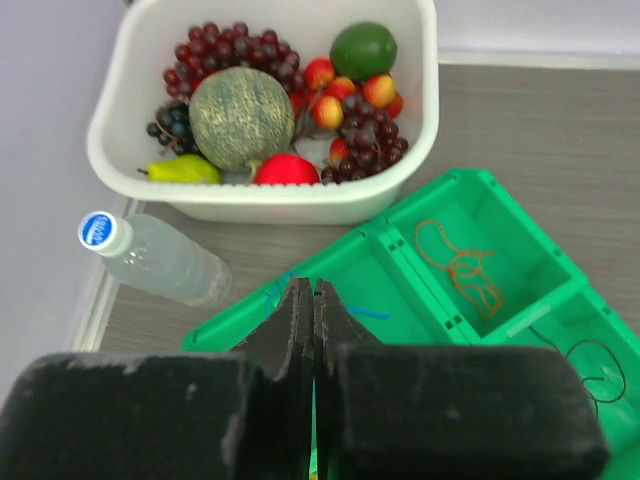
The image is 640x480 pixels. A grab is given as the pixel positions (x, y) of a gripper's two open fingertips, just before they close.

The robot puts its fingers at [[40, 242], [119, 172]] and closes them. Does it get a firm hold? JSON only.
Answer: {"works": false, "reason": "misses"}

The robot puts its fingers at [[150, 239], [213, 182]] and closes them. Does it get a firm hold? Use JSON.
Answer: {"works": false, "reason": "finger_hits_object"}

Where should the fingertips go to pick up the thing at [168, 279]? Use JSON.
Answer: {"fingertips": [[85, 278], [166, 211]]}

